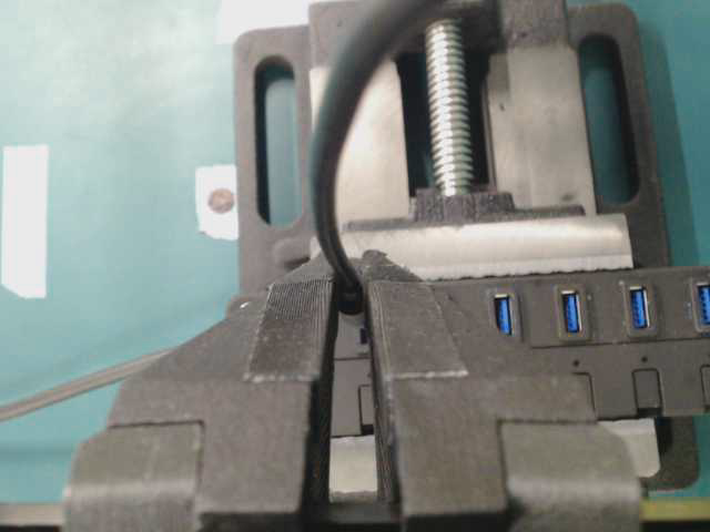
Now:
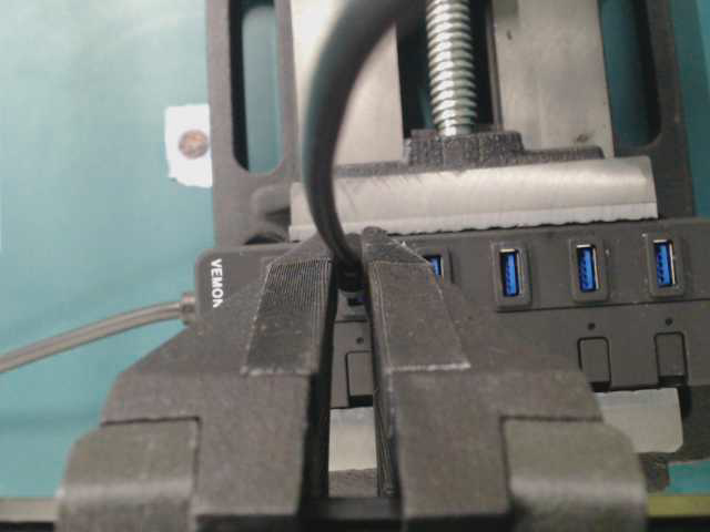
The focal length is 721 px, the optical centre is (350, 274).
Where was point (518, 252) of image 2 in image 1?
[510, 297]
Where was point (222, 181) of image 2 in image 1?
[246, 234]
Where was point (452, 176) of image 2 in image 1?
[451, 231]
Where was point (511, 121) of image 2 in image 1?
[504, 183]
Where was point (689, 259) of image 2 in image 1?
[661, 304]
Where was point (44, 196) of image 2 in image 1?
[86, 247]
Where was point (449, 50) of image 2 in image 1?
[449, 121]
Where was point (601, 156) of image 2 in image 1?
[583, 214]
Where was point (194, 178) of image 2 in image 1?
[221, 232]
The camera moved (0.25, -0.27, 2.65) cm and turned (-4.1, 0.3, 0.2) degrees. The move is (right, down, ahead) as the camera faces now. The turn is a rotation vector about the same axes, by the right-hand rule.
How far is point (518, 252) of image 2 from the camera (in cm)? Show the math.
Match in image 1: (510, 297)
Lens distortion: small
Without the rotation = (510, 297) rotated by (4.1, -0.3, -0.2) degrees = (506, 245)
Shift in x = 506 - 518 = -12 px
Pixels from centre = 506 - 350 = 156 px
Depth = (focal length * move right - pixels from centre * move ahead) / shift = (721 * 0.25 - 156 * 2.65) / (-12) = (180.25 - 413.4) / (-12) = -233.15 / (-12) = 19.4 cm
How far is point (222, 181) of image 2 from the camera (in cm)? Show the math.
Match in image 1: (246, 234)
Lens distortion: small
Without the rotation = (246, 234) rotated by (4.1, -0.3, -0.2) degrees = (241, 182)
Shift in x = 241 - 222 = 19 px
Pixels from centre = 241 - 350 = -109 px
Depth = (focal length * move right - pixels from centre * move ahead) / shift = (721 * 0.25 - (-109) * 2.65) / 19 = (180.25 - (-288.85)) / 19 = 469.1 / 19 = 24.7 cm
